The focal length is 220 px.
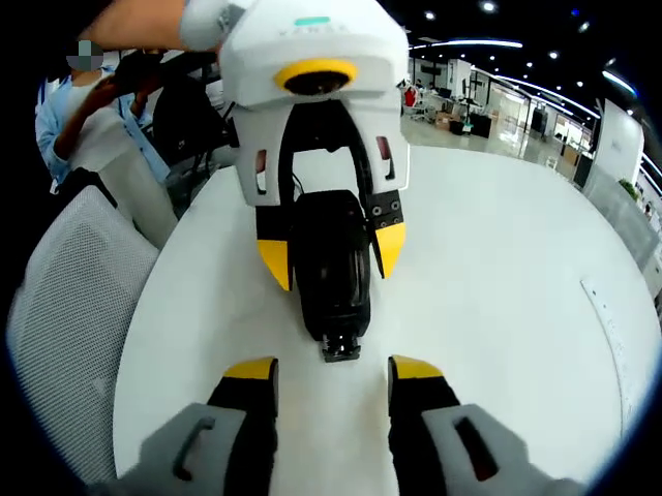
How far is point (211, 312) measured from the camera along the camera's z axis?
17.2 cm

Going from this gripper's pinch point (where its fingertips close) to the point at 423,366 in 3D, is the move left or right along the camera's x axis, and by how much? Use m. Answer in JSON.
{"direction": "right", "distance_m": 0.037}

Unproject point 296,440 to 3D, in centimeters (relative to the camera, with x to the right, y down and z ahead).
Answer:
(-2.5, 11.8, 10.0)

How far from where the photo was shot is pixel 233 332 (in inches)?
6.26

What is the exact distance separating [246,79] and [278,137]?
4.3 cm

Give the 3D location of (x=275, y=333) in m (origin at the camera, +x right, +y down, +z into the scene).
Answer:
(-0.046, 0.061, 0.159)

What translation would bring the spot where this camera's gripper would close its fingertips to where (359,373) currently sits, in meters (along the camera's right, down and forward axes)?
(0.013, 0.019, 0.009)

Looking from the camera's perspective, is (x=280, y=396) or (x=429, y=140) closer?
(x=280, y=396)

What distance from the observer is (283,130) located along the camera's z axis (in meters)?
0.104

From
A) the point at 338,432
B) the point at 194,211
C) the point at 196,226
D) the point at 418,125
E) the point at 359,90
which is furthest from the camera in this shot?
the point at 418,125

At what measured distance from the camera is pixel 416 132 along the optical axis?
9.928 feet

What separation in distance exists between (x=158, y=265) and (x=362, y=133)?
285 mm

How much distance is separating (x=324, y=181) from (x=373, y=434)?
1.069 ft

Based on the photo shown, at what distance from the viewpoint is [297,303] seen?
17.8cm

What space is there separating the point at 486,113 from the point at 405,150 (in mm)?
5082

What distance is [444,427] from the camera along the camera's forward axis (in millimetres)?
45

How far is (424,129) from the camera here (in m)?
3.214

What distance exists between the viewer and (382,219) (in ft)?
0.451

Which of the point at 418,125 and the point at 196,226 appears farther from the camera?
the point at 418,125

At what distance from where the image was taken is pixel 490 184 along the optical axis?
32.7cm

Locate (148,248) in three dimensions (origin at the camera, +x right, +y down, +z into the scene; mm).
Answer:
(-270, -10, 230)

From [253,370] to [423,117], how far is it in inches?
201.57

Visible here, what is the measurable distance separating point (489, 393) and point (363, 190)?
0.573ft

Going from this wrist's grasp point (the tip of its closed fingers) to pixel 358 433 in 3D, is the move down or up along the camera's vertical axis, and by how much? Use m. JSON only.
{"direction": "down", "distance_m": 0.051}

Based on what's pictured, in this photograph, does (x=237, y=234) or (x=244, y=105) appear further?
(x=237, y=234)

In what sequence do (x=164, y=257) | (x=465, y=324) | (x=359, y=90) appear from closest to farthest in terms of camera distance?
(x=359, y=90) < (x=465, y=324) < (x=164, y=257)

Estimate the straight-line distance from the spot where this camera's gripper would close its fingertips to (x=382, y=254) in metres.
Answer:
0.071
